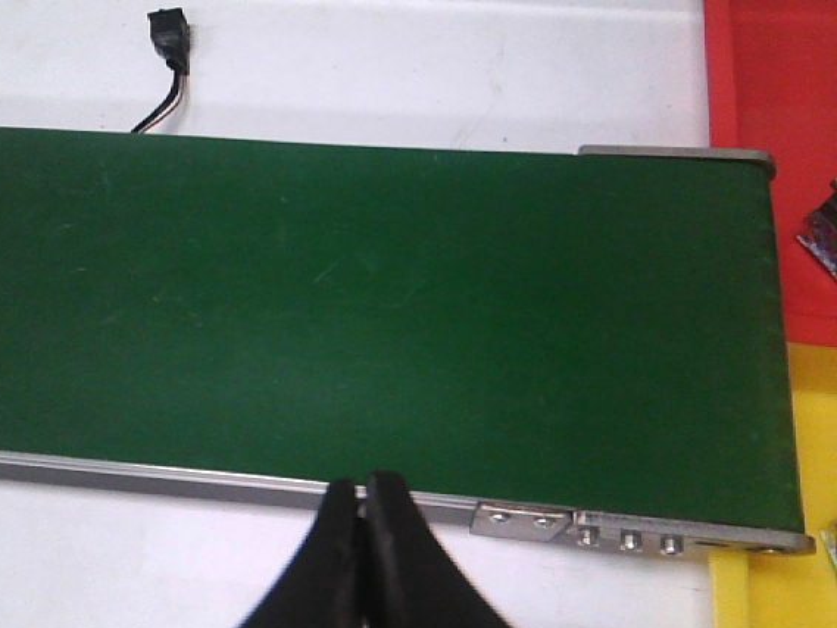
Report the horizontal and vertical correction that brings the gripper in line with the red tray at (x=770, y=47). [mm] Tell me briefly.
The move is 221 mm right and 78 mm up.
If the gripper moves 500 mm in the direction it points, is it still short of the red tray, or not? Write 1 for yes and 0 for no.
0
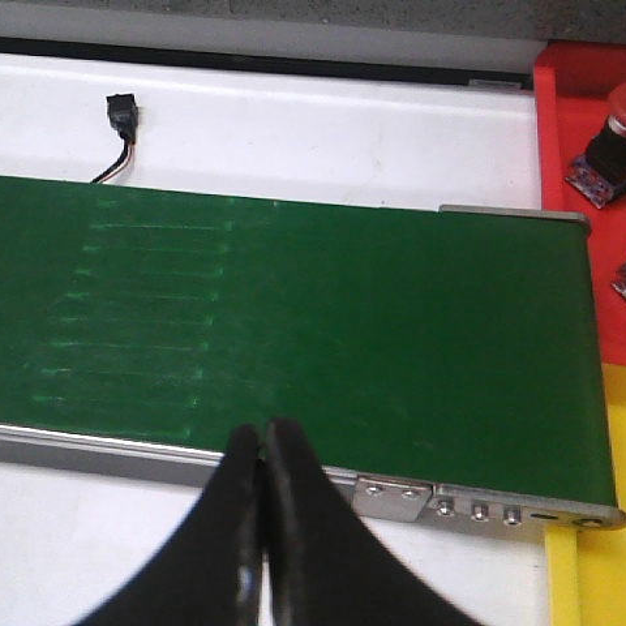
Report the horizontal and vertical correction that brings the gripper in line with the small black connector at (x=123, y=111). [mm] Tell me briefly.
The move is 109 mm left and 33 mm up.
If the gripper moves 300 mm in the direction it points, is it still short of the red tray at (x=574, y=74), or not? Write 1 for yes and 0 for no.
1
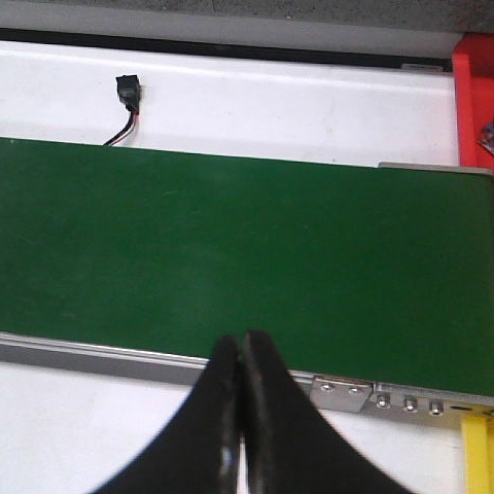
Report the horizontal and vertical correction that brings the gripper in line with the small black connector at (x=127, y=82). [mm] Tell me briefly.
The move is 113 mm left and 37 mm up.
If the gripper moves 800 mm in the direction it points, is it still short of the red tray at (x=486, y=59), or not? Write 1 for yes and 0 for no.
0
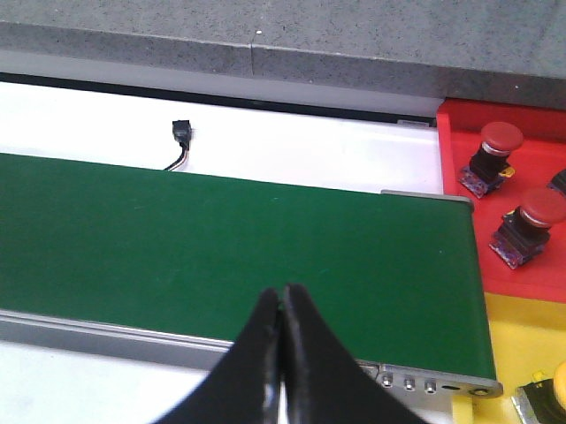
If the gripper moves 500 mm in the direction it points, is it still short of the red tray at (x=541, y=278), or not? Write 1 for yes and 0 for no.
0
